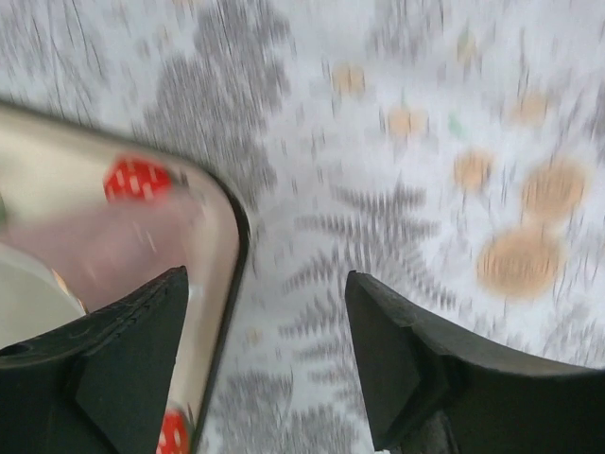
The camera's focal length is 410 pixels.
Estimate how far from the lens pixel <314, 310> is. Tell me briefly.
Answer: It's 25.0 centimeters away.
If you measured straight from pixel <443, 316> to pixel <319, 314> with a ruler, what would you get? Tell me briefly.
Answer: I'd say 7.2 centimeters.
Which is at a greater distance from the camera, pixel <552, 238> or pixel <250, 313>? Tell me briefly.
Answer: Pixel <250, 313> is farther.
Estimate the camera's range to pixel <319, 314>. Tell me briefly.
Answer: About 25.0 centimeters from the camera.
